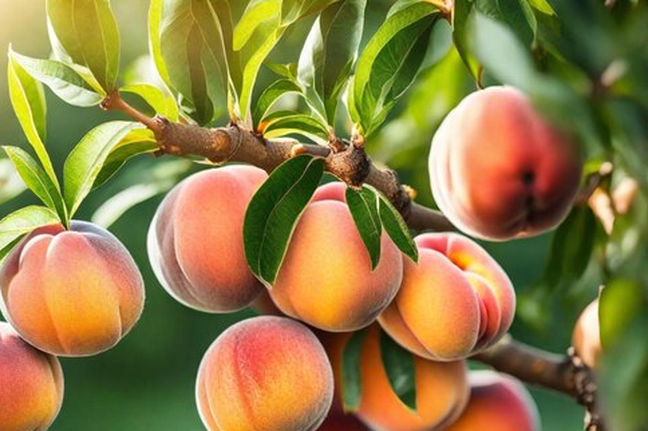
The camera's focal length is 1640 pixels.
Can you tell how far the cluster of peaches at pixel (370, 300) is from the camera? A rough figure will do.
The camera is 30 inches from the cluster of peaches at pixel (370, 300).
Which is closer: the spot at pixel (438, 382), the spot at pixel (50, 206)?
The spot at pixel (50, 206).
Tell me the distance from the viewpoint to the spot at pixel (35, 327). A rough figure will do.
It's 30 inches away.
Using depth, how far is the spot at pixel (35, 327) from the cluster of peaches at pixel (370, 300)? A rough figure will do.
They're about 6 inches apart.
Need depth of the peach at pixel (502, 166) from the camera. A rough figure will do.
Approximately 31 inches.
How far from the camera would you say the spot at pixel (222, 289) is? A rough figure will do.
Estimated at 31 inches.
